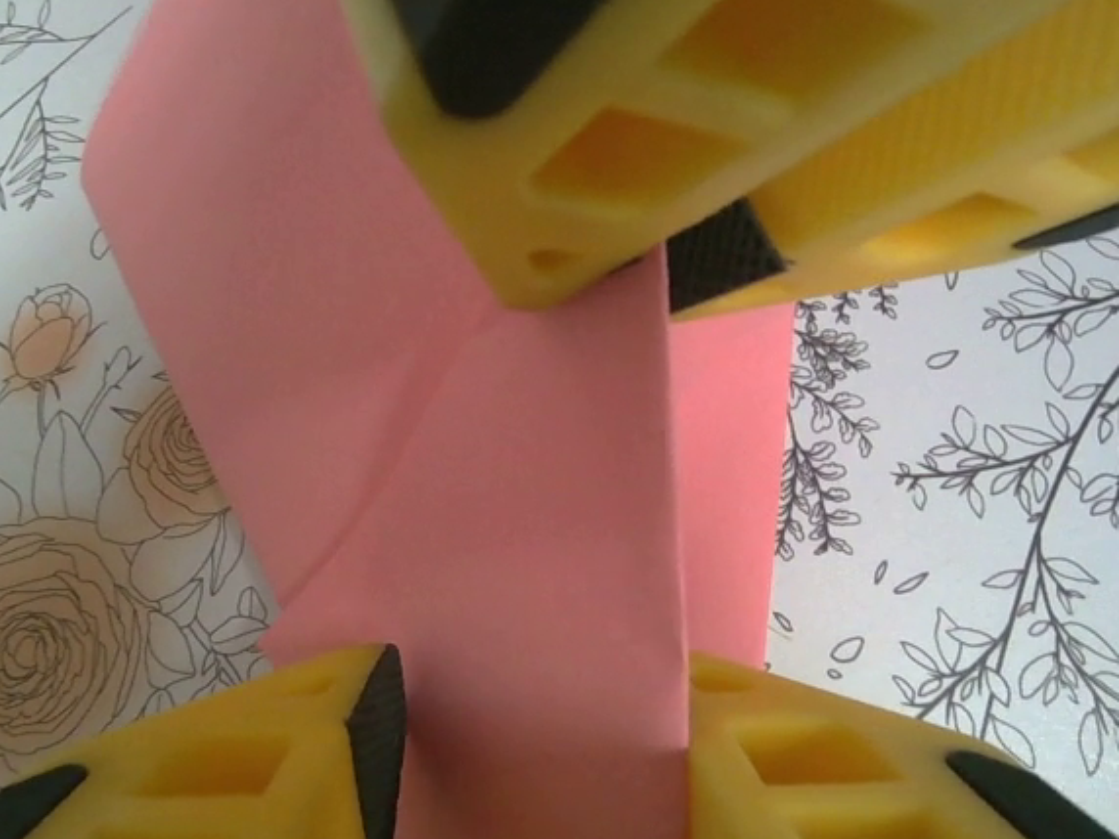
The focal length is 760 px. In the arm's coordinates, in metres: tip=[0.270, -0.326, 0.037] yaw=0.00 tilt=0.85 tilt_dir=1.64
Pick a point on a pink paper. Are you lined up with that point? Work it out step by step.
Pink paper: pixel (443, 462)
Where the gripper would land if lowered vertically: (514, 678)
Error right in the picture ≈ -0.007 m
Error up in the picture ≈ 0.024 m
Picture right, in the arm's axes = (cos(yaw), sin(yaw)) = (cos(0.00), sin(0.00)) = (1.000, 0.000)
Picture up, in the arm's axes = (-sin(yaw), cos(yaw)) = (0.000, 1.000)
Move = error right · picture right + error up · picture up = -0.007 · (1.000, 0.000) + 0.024 · (0.000, 1.000) = (-0.007, 0.024) m
Goal = tip + move = (0.270, -0.326) + (-0.007, 0.024) = (0.263, -0.302) m
Distance to move = √((-0.007)² + 0.024²) = 0.025 m
Lined up (within 0.02 m)? 0.025 ≥ 0.02, so no
